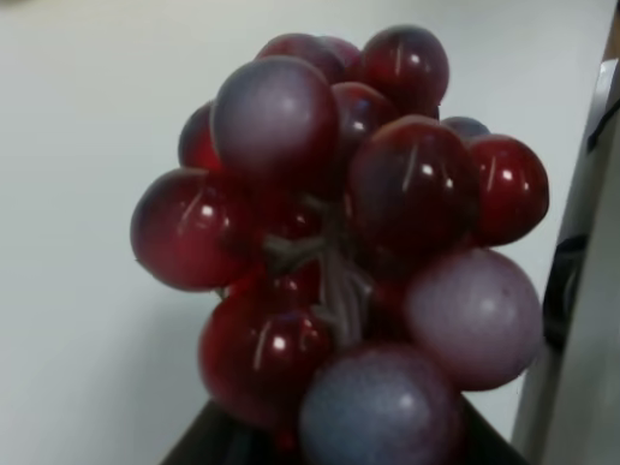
[request] Need to know the nearer one: the point at <411, 440> or the point at <5, 306>.
[reply] point at <411, 440>
[request] How much farther off is the point at <308, 7> than the point at <269, 207>, in cm?
[reply] 28.0
[request] How far back from the lens is the point at <101, 209>, in cm?
[reply] 38.1
[request] Work out how far the point at <111, 36> is from the camera's viewpoint. I need it in cm.
[reply] 38.5
[request] Measure the straight-line distance from the point at <5, 306> to the point at <101, 209>. I need it in cm.
[reply] 7.0
[request] Can you measure the point at <308, 7> to the point at <269, 207>, in cm?
[reply] 30.2
[request] Tell me the distance between the camera and the point at <466, 114>. I need it in cm.
[reply] 38.3
